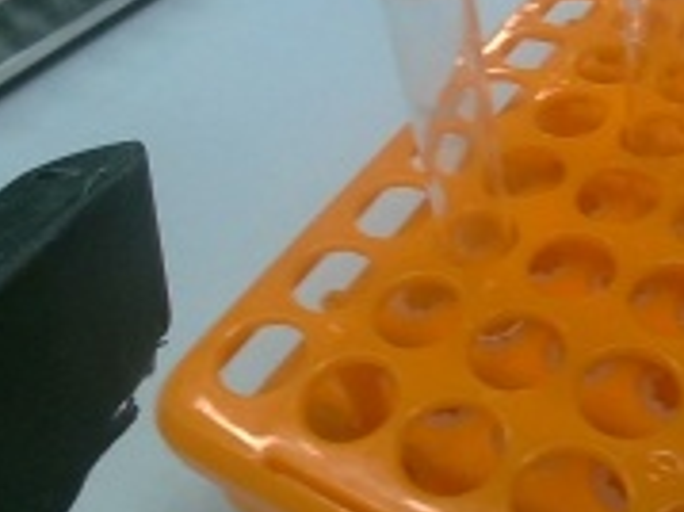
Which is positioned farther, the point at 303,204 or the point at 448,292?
the point at 303,204

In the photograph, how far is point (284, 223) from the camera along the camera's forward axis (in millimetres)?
270

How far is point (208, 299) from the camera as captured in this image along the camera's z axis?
0.26m

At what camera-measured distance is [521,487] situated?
0.441ft

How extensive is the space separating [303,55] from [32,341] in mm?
277

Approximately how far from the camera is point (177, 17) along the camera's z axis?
0.39m

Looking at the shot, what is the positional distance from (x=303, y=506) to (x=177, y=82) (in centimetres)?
24.0

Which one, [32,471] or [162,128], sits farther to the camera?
[162,128]

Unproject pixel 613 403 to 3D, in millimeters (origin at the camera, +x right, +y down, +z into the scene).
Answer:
(47, 26, 141)

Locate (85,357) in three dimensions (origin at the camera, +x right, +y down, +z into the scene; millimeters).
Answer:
(-24, 9, 86)

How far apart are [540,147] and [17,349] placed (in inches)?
5.39

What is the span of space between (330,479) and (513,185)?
3.13 inches

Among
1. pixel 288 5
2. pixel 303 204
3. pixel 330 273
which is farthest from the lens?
pixel 288 5

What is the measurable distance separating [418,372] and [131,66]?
25.8 centimetres

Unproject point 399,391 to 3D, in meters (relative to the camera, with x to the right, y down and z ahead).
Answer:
(0.011, 0.024, 0.153)

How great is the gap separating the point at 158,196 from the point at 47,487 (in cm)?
22.5

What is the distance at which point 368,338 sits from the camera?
0.16 m

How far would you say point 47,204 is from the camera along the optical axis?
3.32 inches

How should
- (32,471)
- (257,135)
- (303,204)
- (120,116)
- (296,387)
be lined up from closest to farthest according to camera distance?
(32,471) < (296,387) < (303,204) < (257,135) < (120,116)

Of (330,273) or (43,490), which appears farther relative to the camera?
(330,273)

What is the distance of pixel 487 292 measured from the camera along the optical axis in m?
0.16

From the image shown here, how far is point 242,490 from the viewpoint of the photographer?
156 mm

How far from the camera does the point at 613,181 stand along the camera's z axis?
0.575 ft
